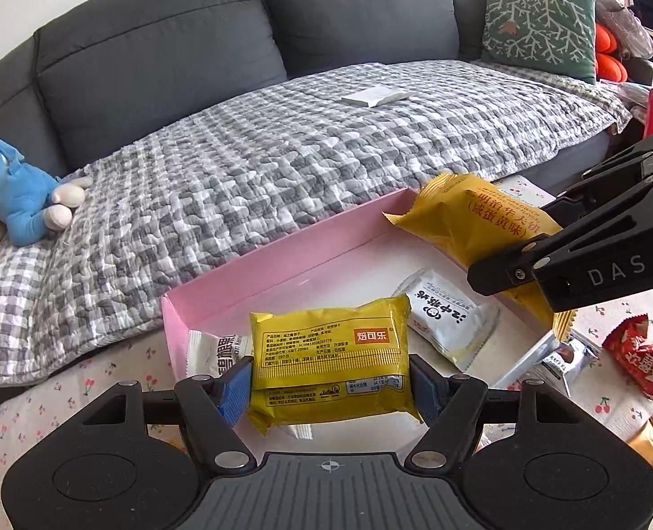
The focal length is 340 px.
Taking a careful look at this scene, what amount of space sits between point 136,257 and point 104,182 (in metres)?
0.302

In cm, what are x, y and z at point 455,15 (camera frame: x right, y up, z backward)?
(40.1, 79.9, -79.4)

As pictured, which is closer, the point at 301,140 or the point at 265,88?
the point at 301,140

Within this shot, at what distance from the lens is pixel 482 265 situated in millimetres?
155

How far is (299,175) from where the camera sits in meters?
0.339

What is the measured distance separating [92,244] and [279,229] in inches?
8.91

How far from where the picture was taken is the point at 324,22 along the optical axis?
67.0 cm

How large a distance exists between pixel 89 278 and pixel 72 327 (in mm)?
55

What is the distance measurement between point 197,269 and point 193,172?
6.12 inches

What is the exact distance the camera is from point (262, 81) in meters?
0.688

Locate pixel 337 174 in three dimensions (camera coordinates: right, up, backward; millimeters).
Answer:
(12, 93, -338)

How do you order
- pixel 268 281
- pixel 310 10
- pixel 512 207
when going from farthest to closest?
pixel 310 10, pixel 268 281, pixel 512 207

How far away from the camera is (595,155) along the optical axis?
53.3 cm

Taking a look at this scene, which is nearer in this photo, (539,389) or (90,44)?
(539,389)

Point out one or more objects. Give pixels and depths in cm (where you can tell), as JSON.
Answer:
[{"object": "checked cover", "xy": [262, 159], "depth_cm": 36.5}, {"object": "yellow cracker packet", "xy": [332, 352], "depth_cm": 13.1}, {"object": "red packet", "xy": [642, 356]}, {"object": "white packet", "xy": [448, 312], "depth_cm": 23.2}, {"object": "pink tray", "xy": [259, 262], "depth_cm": 28.4}]

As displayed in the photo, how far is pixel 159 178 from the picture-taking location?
0.406 metres

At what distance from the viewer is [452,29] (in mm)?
796

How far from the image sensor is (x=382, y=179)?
1.124 ft
